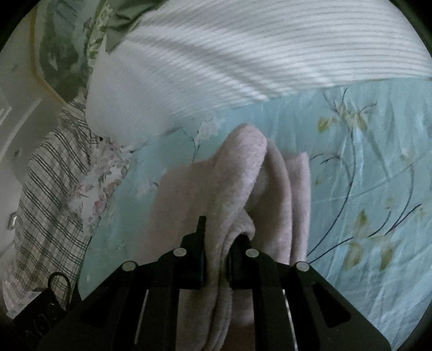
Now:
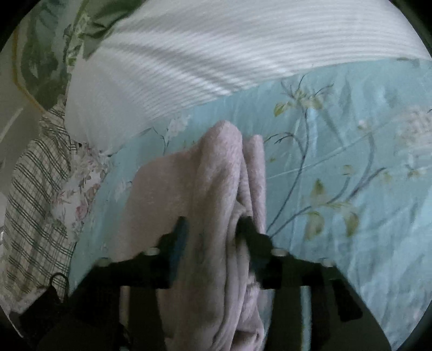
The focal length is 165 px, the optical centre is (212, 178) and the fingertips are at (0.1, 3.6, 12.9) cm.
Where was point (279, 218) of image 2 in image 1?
[321, 245]
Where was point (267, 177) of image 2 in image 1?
[313, 201]
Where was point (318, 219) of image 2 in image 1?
[358, 250]
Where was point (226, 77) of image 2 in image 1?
[264, 82]
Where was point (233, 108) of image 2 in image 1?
[273, 117]
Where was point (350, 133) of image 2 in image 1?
[394, 162]
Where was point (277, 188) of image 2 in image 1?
[322, 214]
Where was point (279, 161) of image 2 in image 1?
[325, 185]
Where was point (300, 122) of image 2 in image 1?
[346, 144]
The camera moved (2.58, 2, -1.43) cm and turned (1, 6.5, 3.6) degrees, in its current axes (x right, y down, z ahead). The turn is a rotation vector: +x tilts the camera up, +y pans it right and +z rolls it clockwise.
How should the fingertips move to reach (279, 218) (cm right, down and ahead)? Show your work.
Same point in image 1: (321, 245)
Lens distortion: too large to triangulate
Depth by eye ≈ 13.4 cm
Right of the camera ≈ 5.9 cm
Down from the camera ≈ 3.5 cm
From the fingertips = (right, down, depth) - fingertips = (5.9, 3.5, 13.4) - (0.1, 3.6, 12.9) = (5.8, -0.1, 0.5) cm
If I closed now, would that point be between the fingertips? no
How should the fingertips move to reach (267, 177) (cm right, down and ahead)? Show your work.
Same point in image 1: (313, 201)
Lens distortion: too large to triangulate
Depth by eye ≈ 16.0 cm
Right of the camera ≈ 5.5 cm
Down from the camera ≈ -0.1 cm
From the fingertips = (right, down, depth) - fingertips = (5.5, -0.1, 16.0) - (0.1, 3.6, 12.9) = (5.4, -3.7, 3.1) cm
If I closed now, would that point be between the fingertips? no
